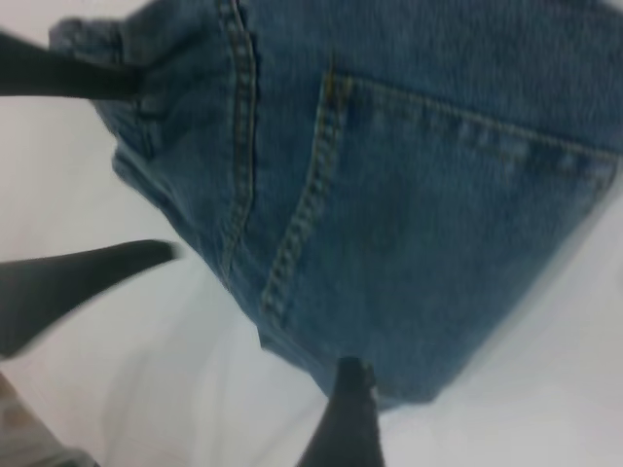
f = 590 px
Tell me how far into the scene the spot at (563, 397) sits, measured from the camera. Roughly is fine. 0.27 metres
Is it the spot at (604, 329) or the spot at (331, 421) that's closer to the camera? the spot at (331, 421)
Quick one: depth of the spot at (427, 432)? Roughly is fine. 0.32 metres
